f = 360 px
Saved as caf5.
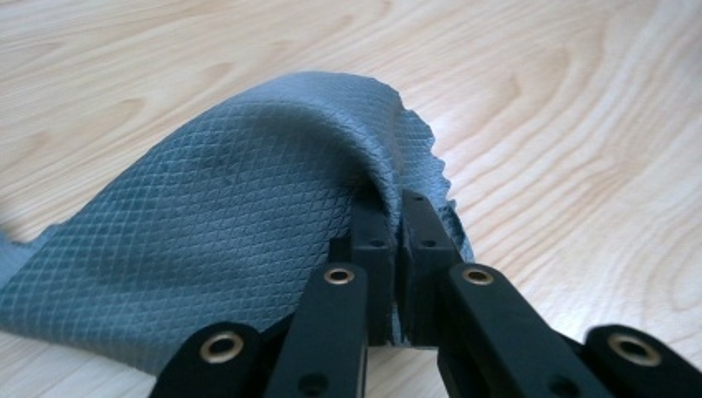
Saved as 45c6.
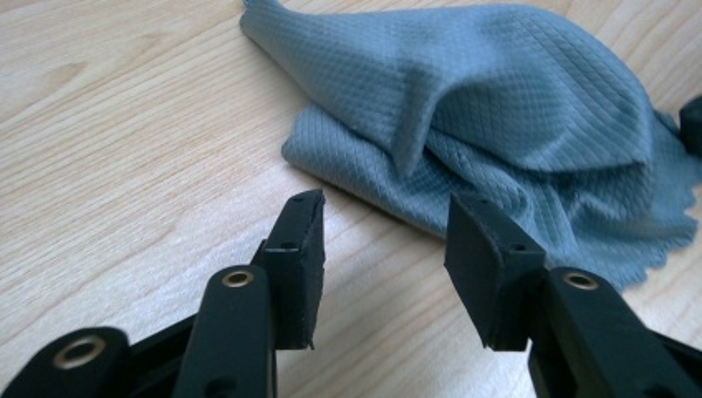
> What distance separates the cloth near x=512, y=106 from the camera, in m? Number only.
0.109
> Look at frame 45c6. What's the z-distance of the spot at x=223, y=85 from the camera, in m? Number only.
0.160
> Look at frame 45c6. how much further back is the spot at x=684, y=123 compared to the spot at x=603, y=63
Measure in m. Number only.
0.036
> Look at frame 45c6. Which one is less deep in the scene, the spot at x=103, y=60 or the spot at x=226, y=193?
spot at x=226, y=193
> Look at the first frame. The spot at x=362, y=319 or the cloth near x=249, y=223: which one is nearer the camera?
spot at x=362, y=319
